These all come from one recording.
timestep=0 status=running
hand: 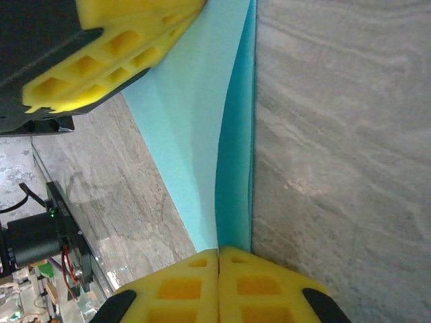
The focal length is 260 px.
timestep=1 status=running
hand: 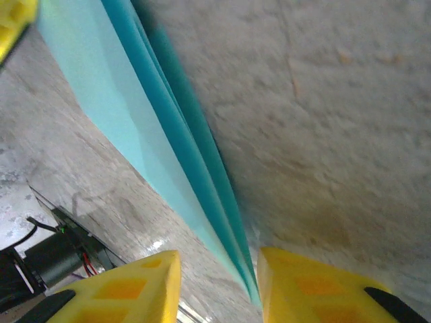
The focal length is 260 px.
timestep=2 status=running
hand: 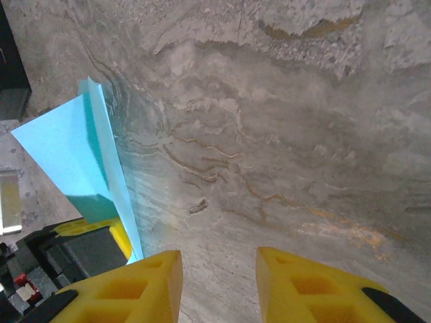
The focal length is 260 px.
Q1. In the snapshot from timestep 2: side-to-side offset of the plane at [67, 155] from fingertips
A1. Around 116 mm to the left.

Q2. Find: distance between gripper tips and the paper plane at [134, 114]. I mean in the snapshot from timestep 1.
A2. That's about 67 mm.

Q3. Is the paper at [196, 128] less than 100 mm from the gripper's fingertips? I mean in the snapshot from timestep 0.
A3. Yes

